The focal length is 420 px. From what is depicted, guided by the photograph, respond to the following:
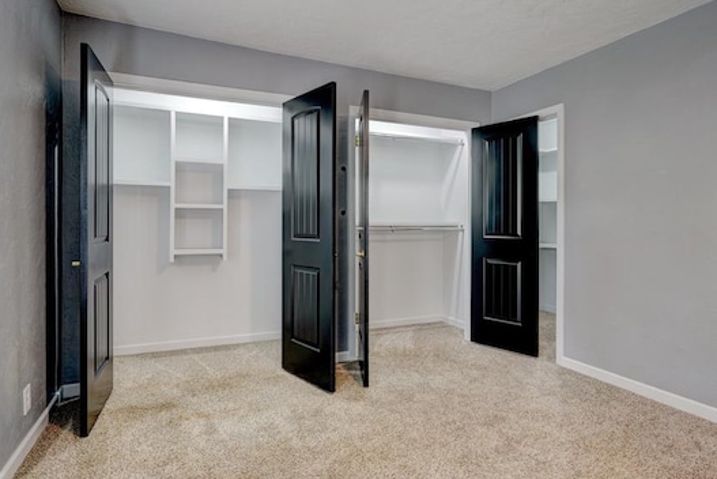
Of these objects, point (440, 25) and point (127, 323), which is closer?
point (440, 25)

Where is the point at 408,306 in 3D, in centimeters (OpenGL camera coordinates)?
(57, -76, -485)

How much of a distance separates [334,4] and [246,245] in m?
2.41

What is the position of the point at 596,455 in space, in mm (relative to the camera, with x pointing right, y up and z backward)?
(1201, -1088, -2222)

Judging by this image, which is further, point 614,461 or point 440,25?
point 440,25

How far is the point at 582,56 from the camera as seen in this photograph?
3.31 metres

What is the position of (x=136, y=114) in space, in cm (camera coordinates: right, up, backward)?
(-197, 111, -360)

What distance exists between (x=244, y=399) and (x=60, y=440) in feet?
3.31

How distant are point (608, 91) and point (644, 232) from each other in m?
1.07

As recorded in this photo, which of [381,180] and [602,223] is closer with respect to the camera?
[602,223]

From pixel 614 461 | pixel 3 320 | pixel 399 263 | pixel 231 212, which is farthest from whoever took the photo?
pixel 399 263

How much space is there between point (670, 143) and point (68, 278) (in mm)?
4056

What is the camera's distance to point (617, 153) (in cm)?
313

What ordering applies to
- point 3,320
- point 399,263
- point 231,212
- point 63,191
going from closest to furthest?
point 3,320
point 63,191
point 231,212
point 399,263

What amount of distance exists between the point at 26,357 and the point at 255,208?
236 cm

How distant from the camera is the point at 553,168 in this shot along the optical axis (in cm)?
536

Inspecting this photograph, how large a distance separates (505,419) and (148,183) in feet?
10.6

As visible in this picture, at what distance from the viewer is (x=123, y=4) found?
250 centimetres

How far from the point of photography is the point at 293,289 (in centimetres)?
327

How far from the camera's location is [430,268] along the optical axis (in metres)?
4.95

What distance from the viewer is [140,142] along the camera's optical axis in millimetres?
3651

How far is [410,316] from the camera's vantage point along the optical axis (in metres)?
4.86

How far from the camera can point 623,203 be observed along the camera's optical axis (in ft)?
10.2
